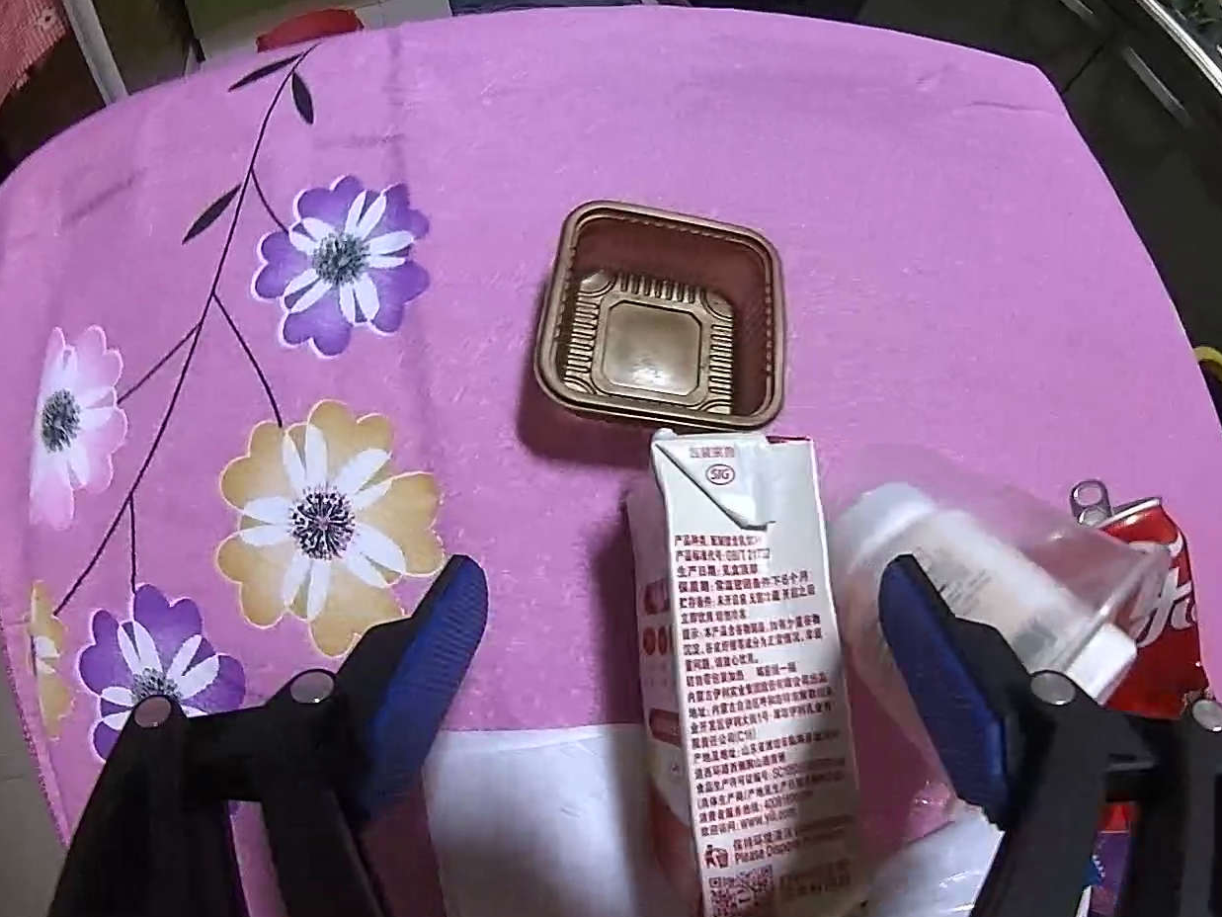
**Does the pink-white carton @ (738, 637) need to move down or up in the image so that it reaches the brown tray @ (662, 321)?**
up

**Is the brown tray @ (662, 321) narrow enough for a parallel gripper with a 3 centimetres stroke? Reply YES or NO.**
NO.

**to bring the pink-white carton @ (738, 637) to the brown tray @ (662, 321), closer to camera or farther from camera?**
farther

